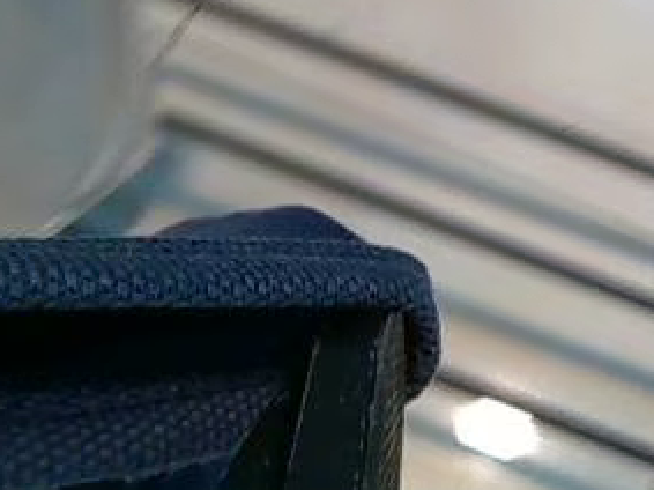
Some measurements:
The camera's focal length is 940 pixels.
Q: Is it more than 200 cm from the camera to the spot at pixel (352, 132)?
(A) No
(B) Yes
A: (A)
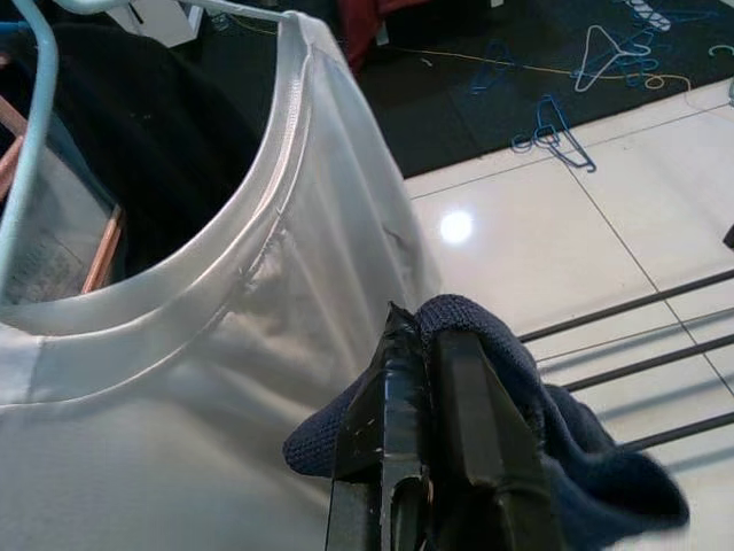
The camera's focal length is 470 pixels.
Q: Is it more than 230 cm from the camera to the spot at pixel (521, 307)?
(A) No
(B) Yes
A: (A)
